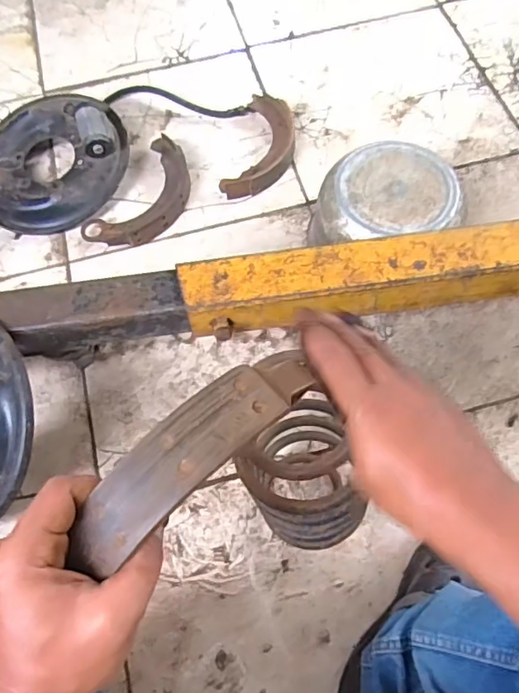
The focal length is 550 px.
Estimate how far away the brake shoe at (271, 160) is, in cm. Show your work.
Opposite edges: (269, 95), (230, 200)
Real span across the line of sight ≈ 19.3 cm
Span in the image = √((269 − 230)² + (200 − 95)²) = 112 px
Depth = focal length × real span / span in the image = 550 × 19.3 / 112 = 94.8 cm
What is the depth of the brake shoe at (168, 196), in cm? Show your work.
Opposite edges: (173, 141), (88, 242)
Real span across the line of sight ≈ 22.1 cm
Span in the image = √((173 − 88)² + (242 − 141)²) = 132 px
Depth = focal length × real span / span in the image = 550 × 22.1 / 132 = 92.1 cm
